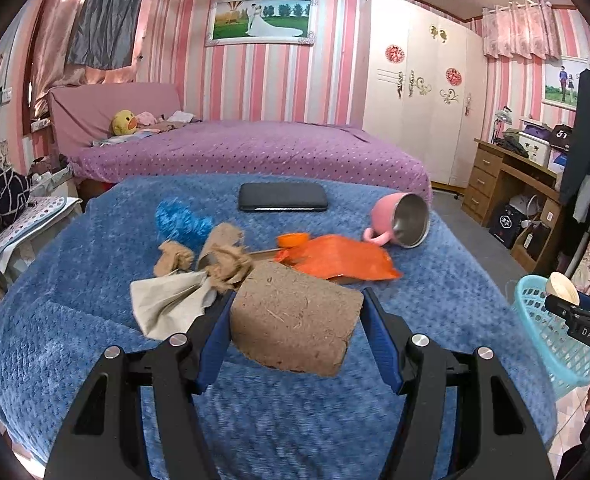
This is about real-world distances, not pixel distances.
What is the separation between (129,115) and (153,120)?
415 mm

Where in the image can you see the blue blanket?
(86, 259)

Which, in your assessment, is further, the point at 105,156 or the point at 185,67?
the point at 185,67

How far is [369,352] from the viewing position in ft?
0.604

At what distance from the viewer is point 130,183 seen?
0.453m

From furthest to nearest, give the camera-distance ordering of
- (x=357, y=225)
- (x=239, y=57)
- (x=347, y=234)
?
1. (x=239, y=57)
2. (x=357, y=225)
3. (x=347, y=234)

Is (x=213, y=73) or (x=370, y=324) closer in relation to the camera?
(x=370, y=324)

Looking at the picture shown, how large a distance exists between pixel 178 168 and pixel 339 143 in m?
0.818

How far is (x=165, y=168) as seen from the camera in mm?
985

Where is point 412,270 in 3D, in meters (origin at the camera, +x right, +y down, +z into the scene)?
(0.151, 0.039, 0.280)

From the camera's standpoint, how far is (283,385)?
15.2 centimetres

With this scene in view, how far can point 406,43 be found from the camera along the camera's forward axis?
1.621m

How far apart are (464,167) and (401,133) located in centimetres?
95.6

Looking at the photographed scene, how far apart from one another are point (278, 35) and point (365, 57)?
1098 millimetres

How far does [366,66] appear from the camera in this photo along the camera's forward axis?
190.3 cm

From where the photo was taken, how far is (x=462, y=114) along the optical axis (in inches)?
76.30

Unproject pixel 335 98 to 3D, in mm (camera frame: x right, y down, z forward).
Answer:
(482, -1707, 2516)

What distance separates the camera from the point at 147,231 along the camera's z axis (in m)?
0.313
